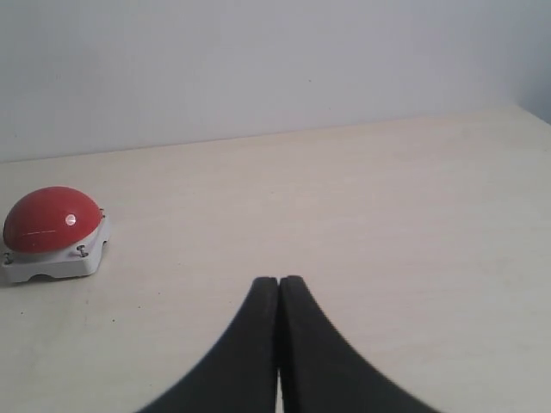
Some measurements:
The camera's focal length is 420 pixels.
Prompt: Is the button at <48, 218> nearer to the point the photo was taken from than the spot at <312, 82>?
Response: Yes.

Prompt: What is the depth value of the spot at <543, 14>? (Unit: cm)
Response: 61 cm.

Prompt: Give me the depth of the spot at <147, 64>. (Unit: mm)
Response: 605 mm.

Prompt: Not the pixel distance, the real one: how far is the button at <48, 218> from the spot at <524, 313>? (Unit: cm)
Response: 43 cm.

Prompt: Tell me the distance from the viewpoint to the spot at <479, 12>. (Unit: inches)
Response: 24 in.

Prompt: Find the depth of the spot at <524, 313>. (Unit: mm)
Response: 343 mm.

